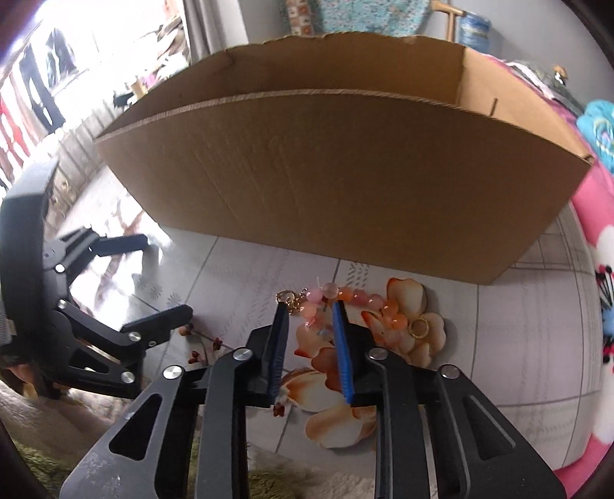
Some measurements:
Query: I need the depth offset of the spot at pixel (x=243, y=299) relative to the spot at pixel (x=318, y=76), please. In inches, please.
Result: -3.0
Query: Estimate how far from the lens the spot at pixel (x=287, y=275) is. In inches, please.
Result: 6.1
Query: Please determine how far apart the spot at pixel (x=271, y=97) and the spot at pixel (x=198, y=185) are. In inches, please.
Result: 3.2
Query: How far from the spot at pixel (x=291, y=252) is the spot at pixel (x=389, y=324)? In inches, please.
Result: 3.2
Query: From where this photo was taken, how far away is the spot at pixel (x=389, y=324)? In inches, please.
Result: 5.0
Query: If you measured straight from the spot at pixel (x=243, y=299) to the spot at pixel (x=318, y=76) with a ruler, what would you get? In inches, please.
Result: 10.2
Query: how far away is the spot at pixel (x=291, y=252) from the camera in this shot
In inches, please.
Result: 6.5
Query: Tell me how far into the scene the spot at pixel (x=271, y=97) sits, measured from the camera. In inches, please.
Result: 2.5
